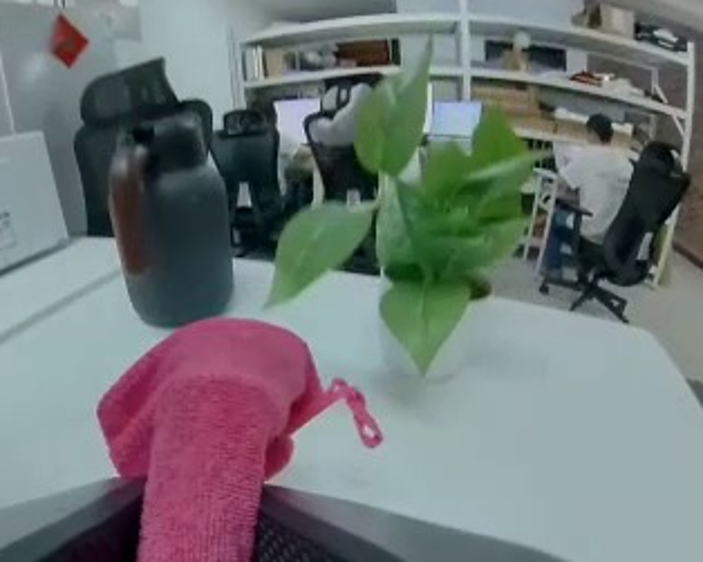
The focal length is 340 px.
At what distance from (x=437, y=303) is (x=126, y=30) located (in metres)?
2.114

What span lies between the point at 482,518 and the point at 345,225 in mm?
202

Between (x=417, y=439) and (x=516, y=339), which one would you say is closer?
(x=417, y=439)

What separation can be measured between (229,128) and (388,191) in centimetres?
213.7

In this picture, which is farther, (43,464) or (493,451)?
(493,451)

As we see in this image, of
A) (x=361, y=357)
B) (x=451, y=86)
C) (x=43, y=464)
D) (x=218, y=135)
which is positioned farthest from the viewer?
(x=451, y=86)

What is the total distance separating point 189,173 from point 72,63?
1.113 metres

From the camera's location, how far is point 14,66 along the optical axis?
599mm

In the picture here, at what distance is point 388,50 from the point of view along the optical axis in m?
4.058

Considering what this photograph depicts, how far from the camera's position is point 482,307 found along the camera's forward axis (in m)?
0.285

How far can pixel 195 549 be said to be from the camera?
0.059 meters

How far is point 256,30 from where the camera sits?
10.216ft

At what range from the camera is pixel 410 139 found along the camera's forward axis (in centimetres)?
19.1

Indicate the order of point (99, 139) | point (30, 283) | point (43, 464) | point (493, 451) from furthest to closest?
point (99, 139), point (30, 283), point (493, 451), point (43, 464)

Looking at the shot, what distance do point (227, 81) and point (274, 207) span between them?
58.13 inches

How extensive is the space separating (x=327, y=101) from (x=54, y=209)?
1.254 metres

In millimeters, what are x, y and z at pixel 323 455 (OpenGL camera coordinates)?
(-13, -122, -226)

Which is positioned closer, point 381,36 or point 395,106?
point 395,106

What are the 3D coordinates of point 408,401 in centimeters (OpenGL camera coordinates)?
(5.2, -9.9, -29.1)

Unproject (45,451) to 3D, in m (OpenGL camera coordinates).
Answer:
(-0.217, -0.131, -0.161)

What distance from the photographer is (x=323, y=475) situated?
21.1 centimetres

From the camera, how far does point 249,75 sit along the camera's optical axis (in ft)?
9.226

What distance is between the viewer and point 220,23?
2493 mm
